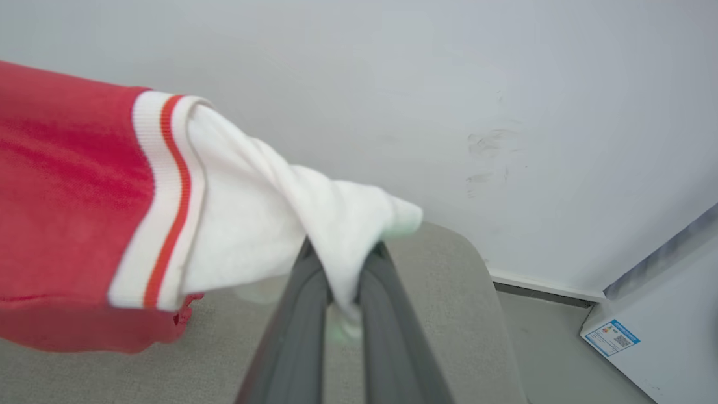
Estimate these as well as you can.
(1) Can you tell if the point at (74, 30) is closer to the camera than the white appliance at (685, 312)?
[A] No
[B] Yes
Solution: [B] Yes
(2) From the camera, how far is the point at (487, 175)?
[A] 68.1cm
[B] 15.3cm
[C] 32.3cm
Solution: [A] 68.1cm
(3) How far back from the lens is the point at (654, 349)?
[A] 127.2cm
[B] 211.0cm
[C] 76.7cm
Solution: [C] 76.7cm
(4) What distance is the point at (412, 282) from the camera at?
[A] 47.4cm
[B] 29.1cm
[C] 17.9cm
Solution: [A] 47.4cm
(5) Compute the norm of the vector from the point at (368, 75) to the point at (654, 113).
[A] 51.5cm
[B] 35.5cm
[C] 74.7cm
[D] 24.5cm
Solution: [A] 51.5cm
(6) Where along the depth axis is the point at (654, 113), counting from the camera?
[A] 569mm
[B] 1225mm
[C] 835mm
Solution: [A] 569mm
